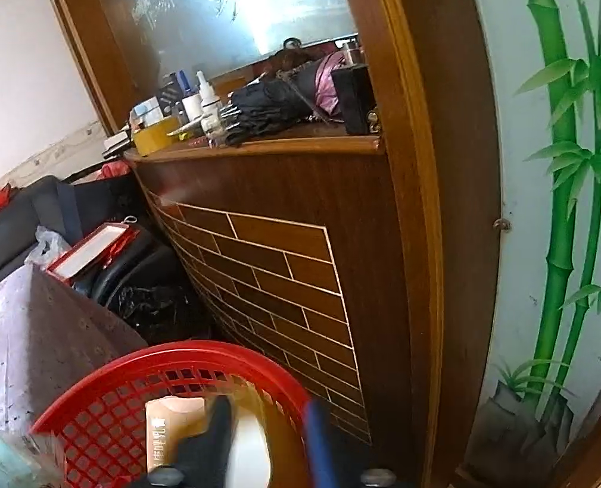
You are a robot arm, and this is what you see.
how far behind point (x=495, y=415), depth-wise, is point (x=56, y=113)? 878 mm
From the camera, how far is point (x=169, y=331)? 971 mm
How much more remote from the camera is point (x=161, y=220) than point (x=531, y=372)? 613 mm
700 mm: is point (x=423, y=245) farther than that from the camera? No
How far into the scene is point (x=494, y=84), counting from the camera? 319 mm
